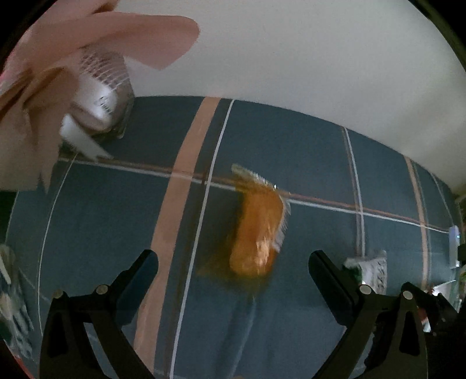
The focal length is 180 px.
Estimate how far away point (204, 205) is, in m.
0.186
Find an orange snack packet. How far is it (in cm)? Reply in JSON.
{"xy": [261, 228], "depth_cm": 13.1}
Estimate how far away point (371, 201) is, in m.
0.202
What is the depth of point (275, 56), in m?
0.178
